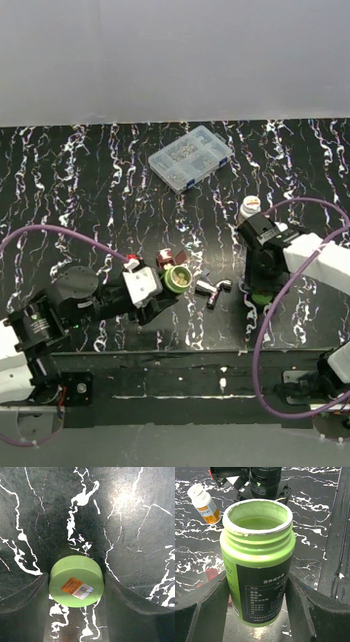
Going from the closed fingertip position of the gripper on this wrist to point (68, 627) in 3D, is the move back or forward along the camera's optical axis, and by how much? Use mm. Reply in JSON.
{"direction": "forward", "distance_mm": 53}

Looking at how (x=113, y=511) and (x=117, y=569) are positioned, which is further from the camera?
(x=117, y=569)

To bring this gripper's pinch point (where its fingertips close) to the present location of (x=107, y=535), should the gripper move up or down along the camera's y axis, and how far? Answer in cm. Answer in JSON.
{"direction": "up", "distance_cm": 3.6}

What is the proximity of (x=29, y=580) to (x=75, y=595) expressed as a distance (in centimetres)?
4.9

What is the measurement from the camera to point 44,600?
0.107m

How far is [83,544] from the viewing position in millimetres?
134

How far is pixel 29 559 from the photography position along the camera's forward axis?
0.138 meters

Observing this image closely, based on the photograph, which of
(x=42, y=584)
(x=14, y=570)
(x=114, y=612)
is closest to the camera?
(x=114, y=612)

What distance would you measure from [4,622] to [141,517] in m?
0.114

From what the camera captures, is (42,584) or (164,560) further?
(164,560)

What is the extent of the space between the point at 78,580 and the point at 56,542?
37 mm

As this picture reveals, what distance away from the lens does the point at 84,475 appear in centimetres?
10.5

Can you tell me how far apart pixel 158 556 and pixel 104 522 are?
0.204ft

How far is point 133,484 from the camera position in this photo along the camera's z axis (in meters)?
0.110

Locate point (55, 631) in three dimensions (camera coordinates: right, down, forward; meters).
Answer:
(-0.042, 0.102, 0.205)

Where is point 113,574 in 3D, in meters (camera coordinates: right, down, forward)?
(0.024, 0.019, 0.152)

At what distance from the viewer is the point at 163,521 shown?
0.128 m

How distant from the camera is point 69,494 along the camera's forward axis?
11.1 centimetres

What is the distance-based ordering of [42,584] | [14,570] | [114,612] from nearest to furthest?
[114,612]
[42,584]
[14,570]

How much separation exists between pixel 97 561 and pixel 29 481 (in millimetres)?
84

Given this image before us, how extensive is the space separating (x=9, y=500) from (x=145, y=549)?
0.116m

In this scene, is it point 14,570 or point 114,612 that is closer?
point 114,612

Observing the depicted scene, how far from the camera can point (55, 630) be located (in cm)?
20.4

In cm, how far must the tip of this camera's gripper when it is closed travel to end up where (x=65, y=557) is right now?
2.3

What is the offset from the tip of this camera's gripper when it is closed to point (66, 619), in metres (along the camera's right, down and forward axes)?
(-0.016, 0.059, 0.043)

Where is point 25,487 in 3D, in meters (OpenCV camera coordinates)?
(-0.042, -0.046, 0.105)

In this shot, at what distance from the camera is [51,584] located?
0.131 meters
